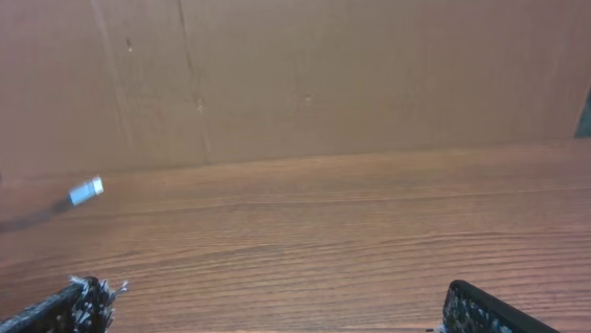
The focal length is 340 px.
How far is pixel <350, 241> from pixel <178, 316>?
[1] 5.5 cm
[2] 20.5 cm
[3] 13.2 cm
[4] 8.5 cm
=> 2
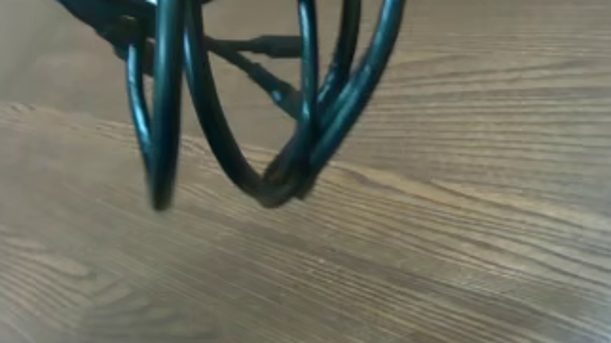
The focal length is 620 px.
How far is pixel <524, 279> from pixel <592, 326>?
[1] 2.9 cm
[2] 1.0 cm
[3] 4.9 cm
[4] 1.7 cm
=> 3
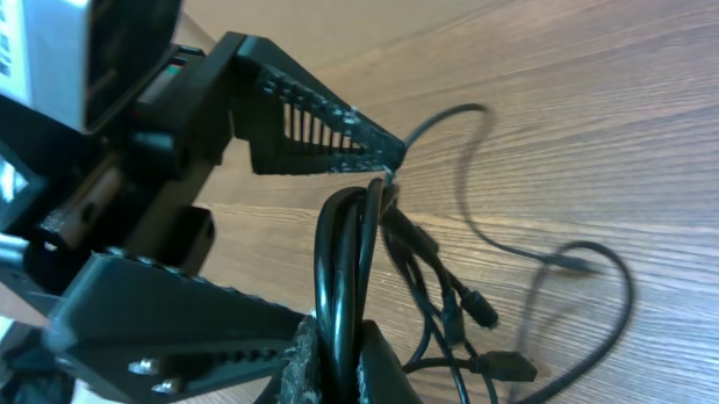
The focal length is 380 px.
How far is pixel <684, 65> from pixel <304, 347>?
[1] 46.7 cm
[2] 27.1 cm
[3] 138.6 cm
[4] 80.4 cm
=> 1
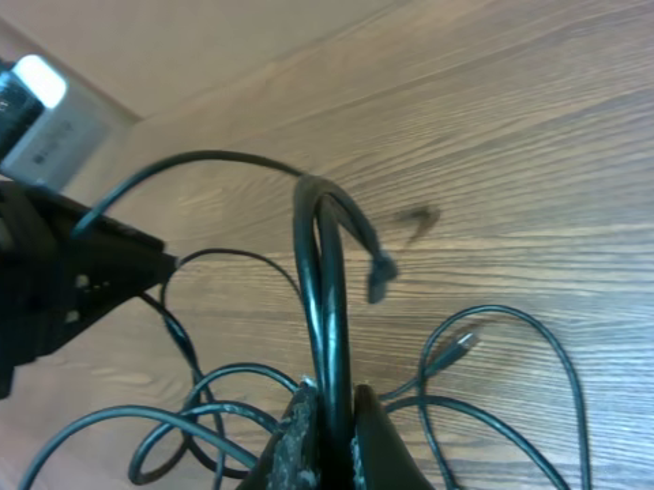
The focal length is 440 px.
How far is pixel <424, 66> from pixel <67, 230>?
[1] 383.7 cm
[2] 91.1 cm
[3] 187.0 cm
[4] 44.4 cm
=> 4
